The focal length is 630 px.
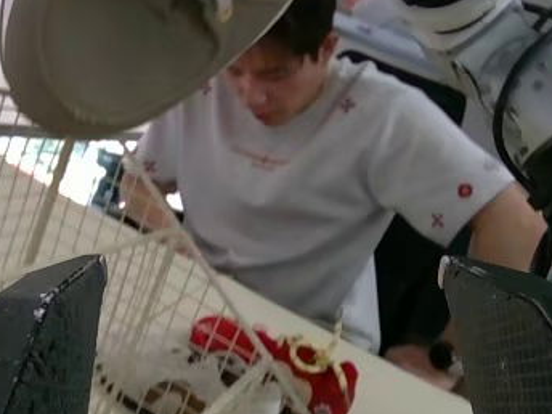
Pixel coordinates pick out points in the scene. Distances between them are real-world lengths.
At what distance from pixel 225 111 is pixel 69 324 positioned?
991 millimetres

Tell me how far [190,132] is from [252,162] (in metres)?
0.13

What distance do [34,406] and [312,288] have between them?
994 mm

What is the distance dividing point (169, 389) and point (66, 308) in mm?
417

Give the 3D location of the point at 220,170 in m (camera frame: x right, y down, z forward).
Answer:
(-0.094, -0.061, 1.052)

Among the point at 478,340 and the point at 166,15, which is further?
the point at 166,15

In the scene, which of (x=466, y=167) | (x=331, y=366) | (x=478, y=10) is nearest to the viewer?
(x=478, y=10)

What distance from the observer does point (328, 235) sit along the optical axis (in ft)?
3.37

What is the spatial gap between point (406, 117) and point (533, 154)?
60.1 cm

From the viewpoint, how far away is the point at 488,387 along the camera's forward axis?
9.0cm

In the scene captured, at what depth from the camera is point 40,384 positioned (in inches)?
2.69

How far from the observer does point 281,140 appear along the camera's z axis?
1.02m

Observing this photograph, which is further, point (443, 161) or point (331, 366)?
point (443, 161)

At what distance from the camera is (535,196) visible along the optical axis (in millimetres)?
375

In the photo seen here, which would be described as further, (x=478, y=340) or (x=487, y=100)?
(x=487, y=100)

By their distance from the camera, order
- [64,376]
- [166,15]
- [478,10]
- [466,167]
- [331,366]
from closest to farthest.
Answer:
[64,376] < [166,15] < [478,10] < [331,366] < [466,167]

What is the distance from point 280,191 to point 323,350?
1.530 ft

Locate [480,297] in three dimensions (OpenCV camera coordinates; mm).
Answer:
(29, 13, 94)

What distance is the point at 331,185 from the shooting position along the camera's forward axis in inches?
39.38

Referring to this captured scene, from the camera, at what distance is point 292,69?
3.068ft

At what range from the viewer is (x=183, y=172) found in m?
1.08

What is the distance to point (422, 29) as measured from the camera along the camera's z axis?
36.7 cm

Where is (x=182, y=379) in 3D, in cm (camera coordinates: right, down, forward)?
(-7.2, 13.1, 47.4)
